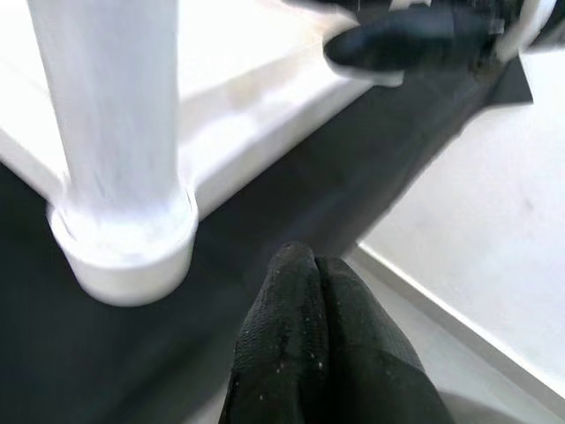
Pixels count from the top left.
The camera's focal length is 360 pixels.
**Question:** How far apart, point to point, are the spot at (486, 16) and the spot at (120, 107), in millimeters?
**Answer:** 157 mm.

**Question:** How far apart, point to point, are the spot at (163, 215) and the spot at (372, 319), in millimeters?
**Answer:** 92 mm.

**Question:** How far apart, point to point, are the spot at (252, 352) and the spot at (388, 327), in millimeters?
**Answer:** 26 mm.

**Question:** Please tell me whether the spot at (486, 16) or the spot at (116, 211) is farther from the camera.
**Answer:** The spot at (486, 16).

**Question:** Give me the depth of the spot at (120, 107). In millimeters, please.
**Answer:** 99 mm.

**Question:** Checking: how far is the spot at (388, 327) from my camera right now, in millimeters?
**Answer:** 67 mm.

